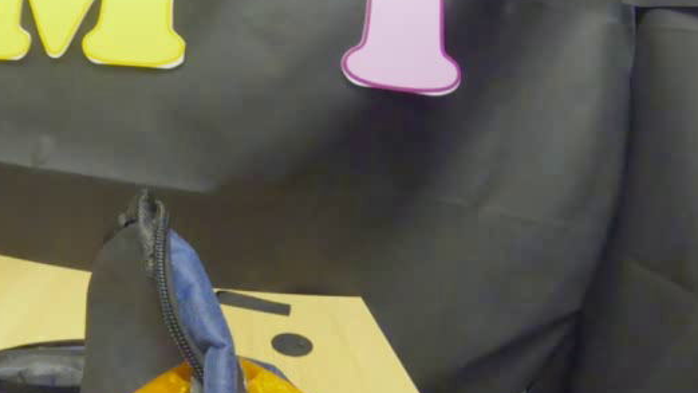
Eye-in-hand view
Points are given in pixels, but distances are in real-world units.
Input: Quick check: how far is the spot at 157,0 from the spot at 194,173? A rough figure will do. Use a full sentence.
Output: The straight-line distance between the spot at 157,0 and the spot at 194,173 is 28 cm.
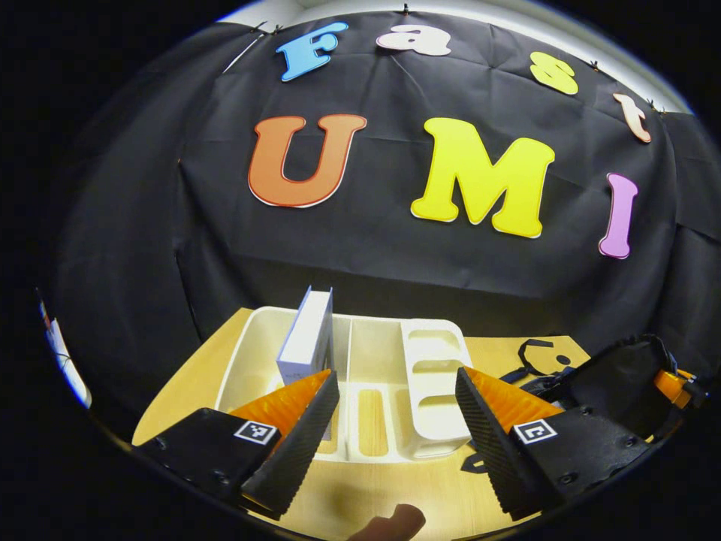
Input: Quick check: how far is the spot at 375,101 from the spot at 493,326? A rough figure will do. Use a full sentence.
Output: The straight-line distance between the spot at 375,101 and the spot at 493,326 is 76 cm.
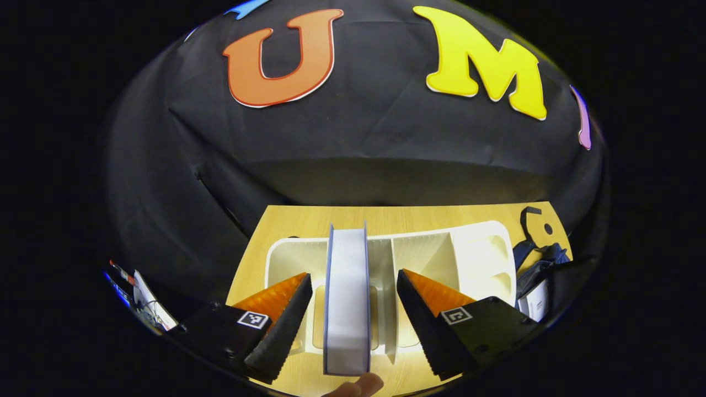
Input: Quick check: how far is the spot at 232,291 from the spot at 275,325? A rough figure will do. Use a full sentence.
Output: The straight-line distance between the spot at 232,291 and the spot at 275,325 is 34 cm.
